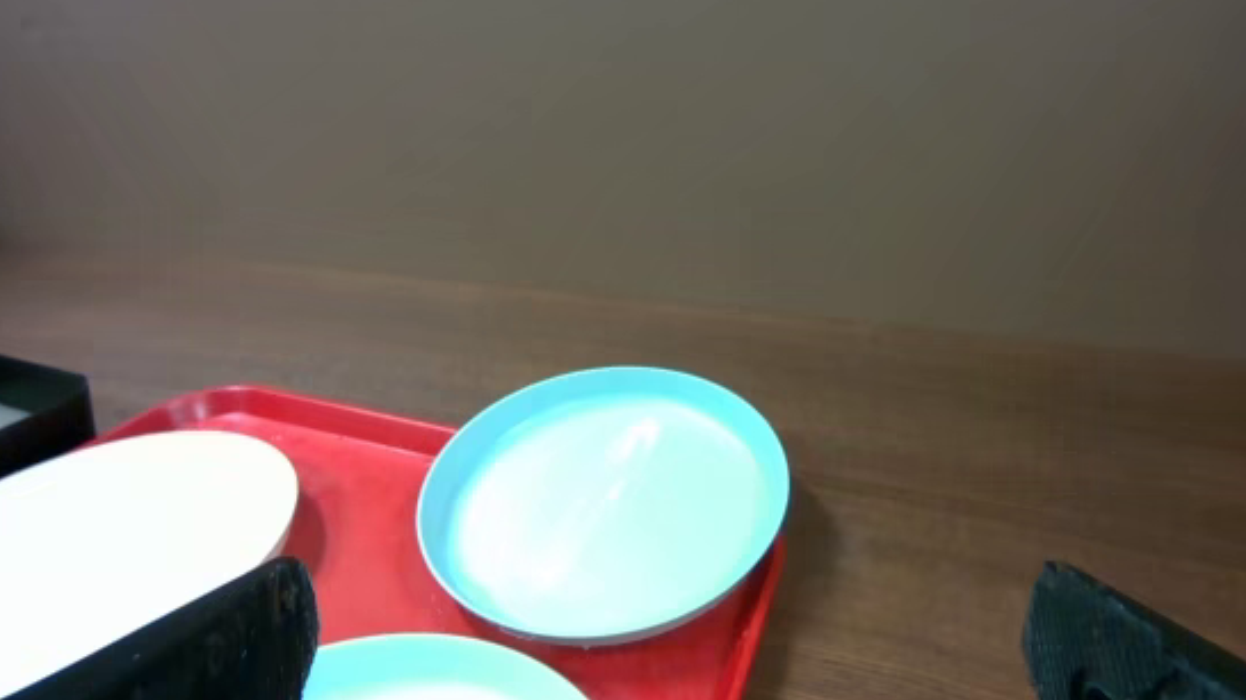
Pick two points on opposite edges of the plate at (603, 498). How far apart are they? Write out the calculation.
Physical size ~ 18.0 cm
Edge pixels: (424, 551), (784, 461)
Apparent size = sqrt((784 - 424)**2 + (551 - 461)**2) = 371 px
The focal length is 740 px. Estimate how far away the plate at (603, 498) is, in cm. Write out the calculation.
Depth = focal length * physical size / apparent size = 740 * 18.0 / 371 = 35.9 cm
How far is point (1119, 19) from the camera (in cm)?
48.2
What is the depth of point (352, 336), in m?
0.603
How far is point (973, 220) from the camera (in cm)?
55.9
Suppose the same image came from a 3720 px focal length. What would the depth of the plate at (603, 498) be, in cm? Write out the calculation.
Depth = focal length * physical size / apparent size = 3720 * 18.0 / 371 = 180.5 cm
